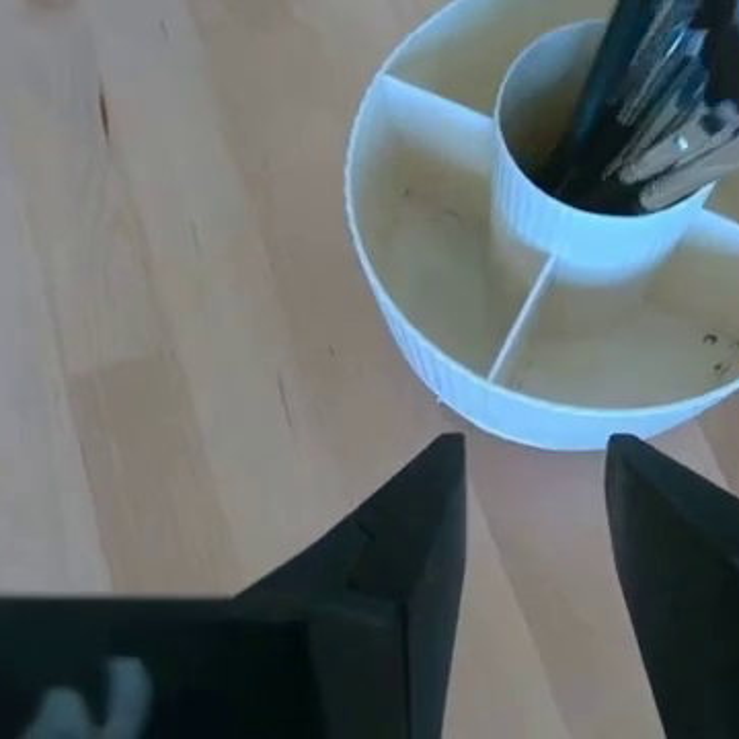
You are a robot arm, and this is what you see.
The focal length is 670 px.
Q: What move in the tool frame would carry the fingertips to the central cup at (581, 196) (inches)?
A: right by 0.9 in, up by 1.3 in and forward by 4.3 in
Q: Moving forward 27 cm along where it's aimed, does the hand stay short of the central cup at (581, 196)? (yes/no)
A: no
